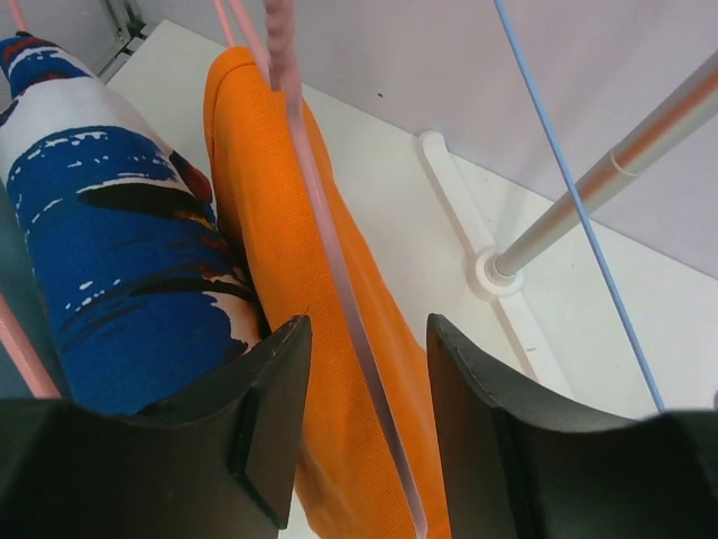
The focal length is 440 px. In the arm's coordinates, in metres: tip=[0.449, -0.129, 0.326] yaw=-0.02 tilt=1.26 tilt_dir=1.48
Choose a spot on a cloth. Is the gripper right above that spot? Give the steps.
Cloth: at (348, 480)
Going straight down, the gripper lands at: (347, 352)
Gap right in the picture ≈ 0.004 m
Gap up in the picture ≈ -0.051 m
Picture right, in the arm's axes = (cos(yaw), sin(yaw)) = (cos(-0.02), sin(-0.02)) = (1.000, -0.020)
Picture up, in the arm's axes = (-sin(yaw), cos(yaw)) = (0.020, 1.000)
Move = gap right × picture right + gap up × picture up = 0.004 × (1.000, -0.020) + (-0.051) × (0.020, 1.000) = (0.003, -0.051) m
Goal = tip + move = (0.449, -0.129) + (0.003, -0.051) = (0.452, -0.180) m
Length of the move = √(0.003² + (-0.051)²) = 0.051 m
Lined up (within 0.02 m)? 0.051 ≥ 0.02, so no
